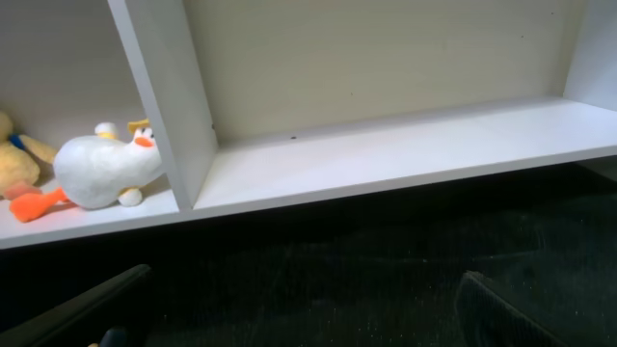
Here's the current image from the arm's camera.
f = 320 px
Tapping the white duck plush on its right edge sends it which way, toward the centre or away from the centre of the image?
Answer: Away from the centre.
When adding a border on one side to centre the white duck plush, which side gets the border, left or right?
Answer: Left.
